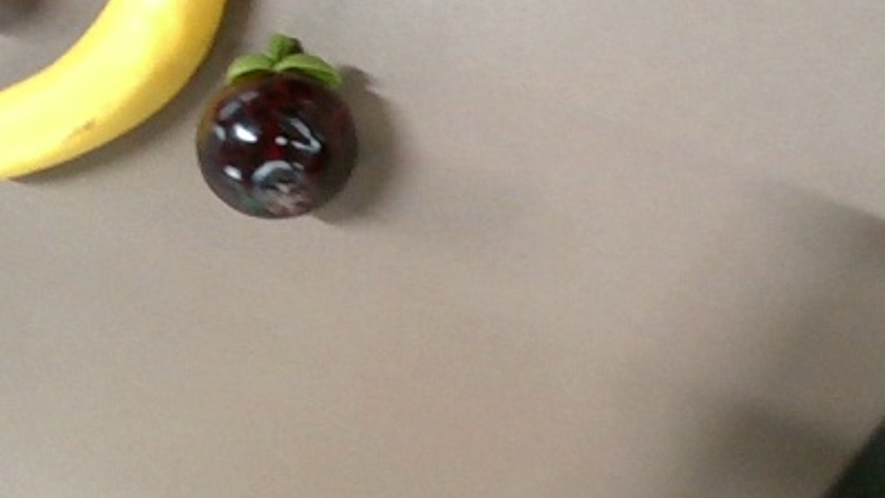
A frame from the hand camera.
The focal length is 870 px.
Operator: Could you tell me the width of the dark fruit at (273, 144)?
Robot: Approximately 5.9 centimetres.
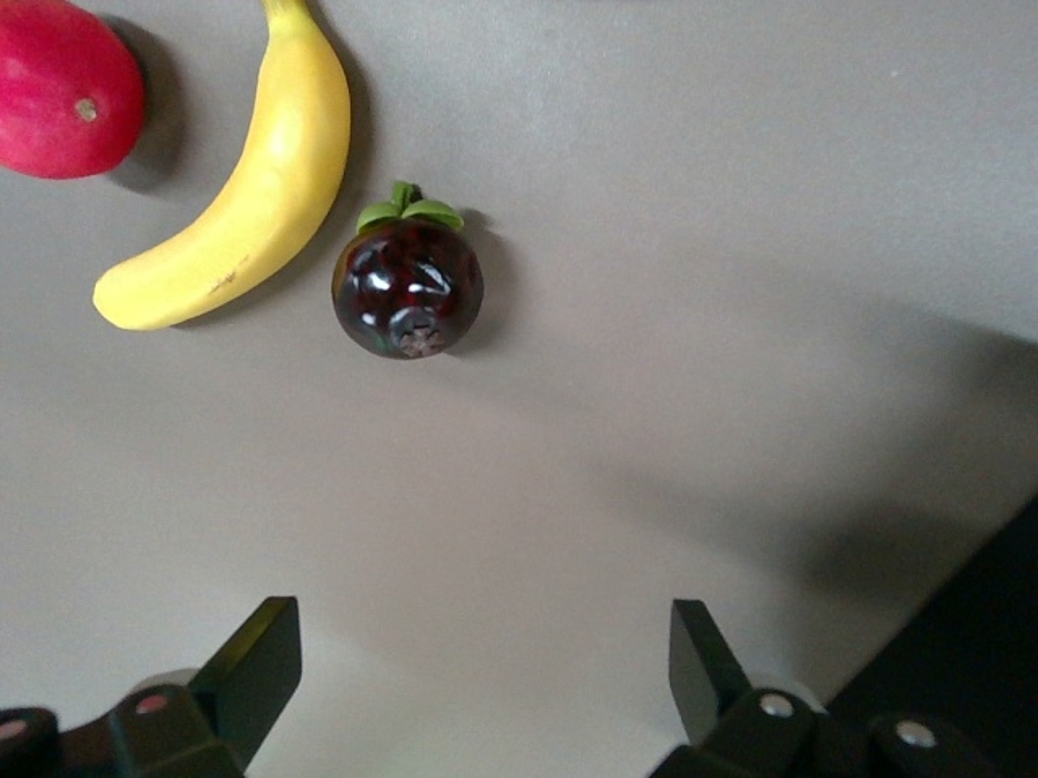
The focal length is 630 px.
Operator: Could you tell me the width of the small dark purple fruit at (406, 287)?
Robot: Approximately 5.9 centimetres.
